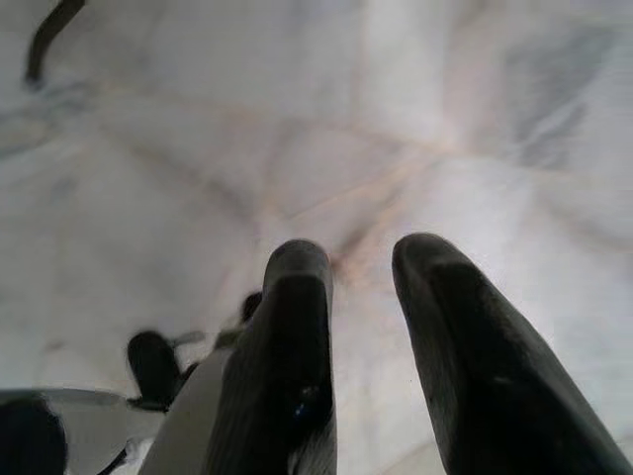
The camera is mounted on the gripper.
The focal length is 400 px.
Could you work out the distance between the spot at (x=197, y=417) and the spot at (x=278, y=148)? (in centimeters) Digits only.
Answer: 53.2
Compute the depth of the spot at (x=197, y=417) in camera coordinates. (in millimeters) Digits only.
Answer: 156
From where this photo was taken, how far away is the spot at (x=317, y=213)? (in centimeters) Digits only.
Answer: 64.0
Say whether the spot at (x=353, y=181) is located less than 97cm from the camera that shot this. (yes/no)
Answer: yes
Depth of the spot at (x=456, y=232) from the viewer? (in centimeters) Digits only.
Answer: 63.9
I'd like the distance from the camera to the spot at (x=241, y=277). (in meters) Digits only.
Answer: 0.640
